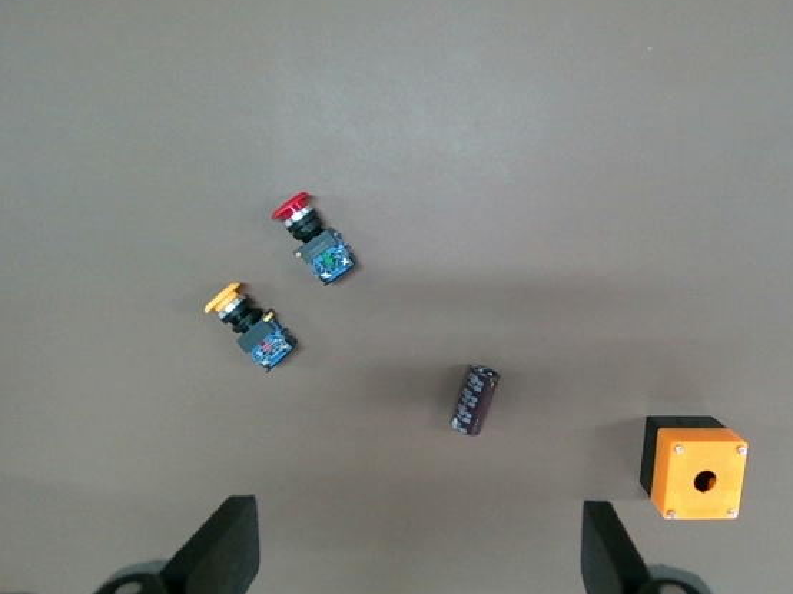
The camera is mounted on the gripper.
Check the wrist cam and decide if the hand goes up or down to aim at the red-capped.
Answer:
up
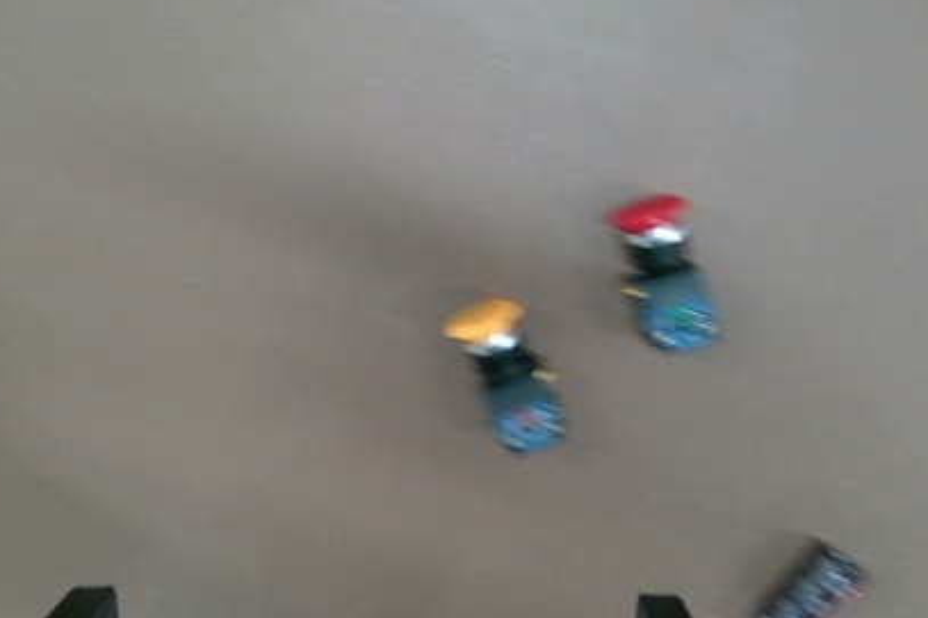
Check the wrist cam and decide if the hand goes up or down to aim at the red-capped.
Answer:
up
